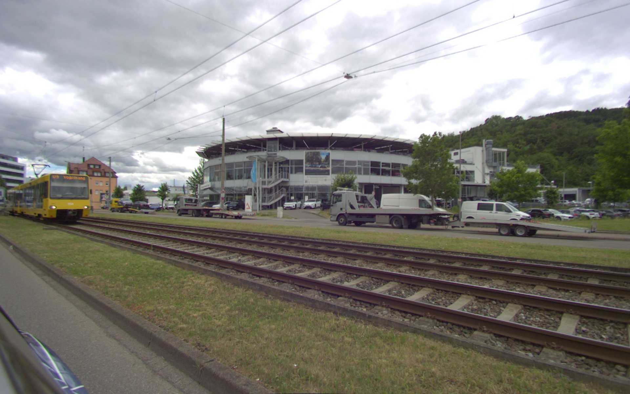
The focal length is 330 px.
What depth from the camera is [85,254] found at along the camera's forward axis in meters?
8.87

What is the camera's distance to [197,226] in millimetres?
20349

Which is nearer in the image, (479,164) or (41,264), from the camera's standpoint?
(41,264)

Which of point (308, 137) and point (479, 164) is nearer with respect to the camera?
point (308, 137)

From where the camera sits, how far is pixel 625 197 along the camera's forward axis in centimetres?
4324

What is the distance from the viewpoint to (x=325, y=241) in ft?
40.9

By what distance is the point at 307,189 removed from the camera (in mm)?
54898

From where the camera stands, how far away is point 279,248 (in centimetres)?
1083

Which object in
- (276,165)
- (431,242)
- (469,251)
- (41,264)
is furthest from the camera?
(276,165)

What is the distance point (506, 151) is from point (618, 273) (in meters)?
79.4

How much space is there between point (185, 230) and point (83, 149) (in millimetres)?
22907

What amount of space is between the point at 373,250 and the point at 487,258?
3221 mm

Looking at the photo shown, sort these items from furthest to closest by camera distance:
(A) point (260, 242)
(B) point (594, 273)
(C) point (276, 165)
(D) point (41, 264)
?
(C) point (276, 165), (A) point (260, 242), (D) point (41, 264), (B) point (594, 273)

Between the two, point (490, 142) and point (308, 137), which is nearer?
point (308, 137)

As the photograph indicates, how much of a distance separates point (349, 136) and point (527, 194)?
2678 centimetres

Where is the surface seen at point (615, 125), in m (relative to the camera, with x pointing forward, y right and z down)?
(18.80, 17.54, -3.93)

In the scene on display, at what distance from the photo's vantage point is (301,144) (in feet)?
207

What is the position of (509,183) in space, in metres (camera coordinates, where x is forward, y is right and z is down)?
(36.95, 22.52, -1.33)

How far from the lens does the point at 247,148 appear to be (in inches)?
2573

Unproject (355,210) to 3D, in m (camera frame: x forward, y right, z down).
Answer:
(22.96, 3.17, 0.98)

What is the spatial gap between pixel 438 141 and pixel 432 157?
141cm

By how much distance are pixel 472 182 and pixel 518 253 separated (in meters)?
70.4

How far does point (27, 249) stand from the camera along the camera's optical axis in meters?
10.1
